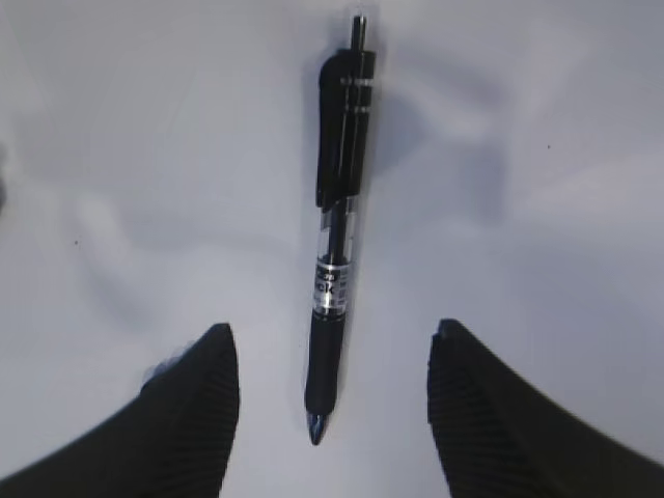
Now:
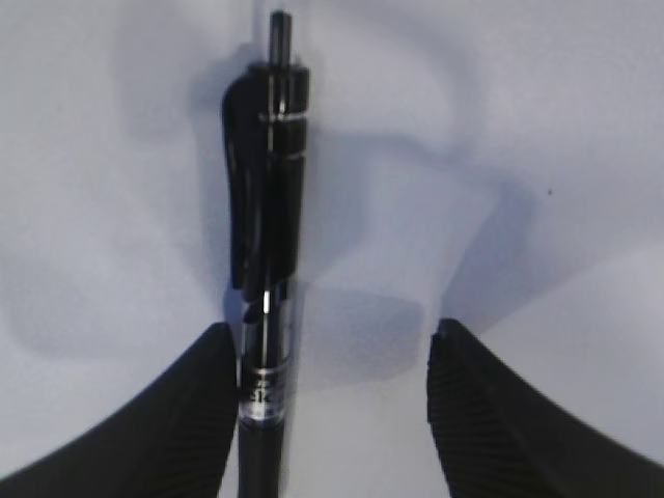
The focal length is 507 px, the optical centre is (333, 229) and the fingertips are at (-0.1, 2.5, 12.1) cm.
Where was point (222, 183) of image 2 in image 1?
[315, 132]
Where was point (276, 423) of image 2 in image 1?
[337, 314]
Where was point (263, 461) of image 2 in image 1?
[325, 347]
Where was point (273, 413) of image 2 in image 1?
[335, 304]
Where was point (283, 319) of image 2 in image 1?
[348, 230]
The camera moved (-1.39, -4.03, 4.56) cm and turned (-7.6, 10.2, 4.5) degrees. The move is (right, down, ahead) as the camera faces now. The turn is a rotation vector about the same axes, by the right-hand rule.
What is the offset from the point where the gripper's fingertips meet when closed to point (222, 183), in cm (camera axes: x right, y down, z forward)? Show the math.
In image 1: (315, 132)
Lens distortion: small
Without the rotation = (315, 132) rotated by (7.6, -10.2, -4.5) degrees = (210, 62)
Parallax in y = 62 - 183 = -121 px
Pixels from centre = 62 - 229 = -167 px
Depth = (focal length × move down - pixels from centre × move ahead) / parallax = (507 × (-4.03) - (-167) × 4.56) / (-121) = (-2043.21 - (-761.52)) / (-121) = -1281.69 / (-121) = 10.6 cm
Right of the camera = (x - centre x) × depth / focal length = (222 - 333) × 10.6 / 507 = -2.3 cm
Down from the camera = (y - centre y) × depth / focal length = (183 - 229) × 10.6 / 507 = -1.0 cm
From the fingertips = (right, down, depth) - fingertips = (-2.3, -1.0, 10.6) - (-0.1, 2.5, 12.1) = (-2.2, -3.5, -1.5) cm
Would the fingertips close on that exact spot? no
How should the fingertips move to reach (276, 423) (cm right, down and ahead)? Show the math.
In image 1: (337, 314)
Lens distortion: small
Without the rotation = (337, 314) rotated by (7.6, -10.2, -4.5) degrees = (250, 250)
Parallax in y = 250 - 423 = -173 px
Pixels from centre = 250 - 229 = 21 px
Depth = (focal length × move down - pixels from centre × move ahead) / parallax = (507 × (-4.03) - 21 × 4.56) / (-173) = (-2043.21 - 95.76) / (-173) = -2138.97 / (-173) = 12.4 cm
Right of the camera = (x - centre x) × depth / focal length = (276 - 333) × 12.4 / 507 = -1.4 cm
Down from the camera = (y - centre y) × depth / focal length = (423 - 229) × 12.4 / 507 = 4.7 cm
From the fingertips = (right, down, depth) - fingertips = (-1.4, 4.7, 12.4) - (-0.1, 2.5, 12.1) = (-1.3, 2.2, 0.3) cm
Would the fingertips close on that exact spot? no
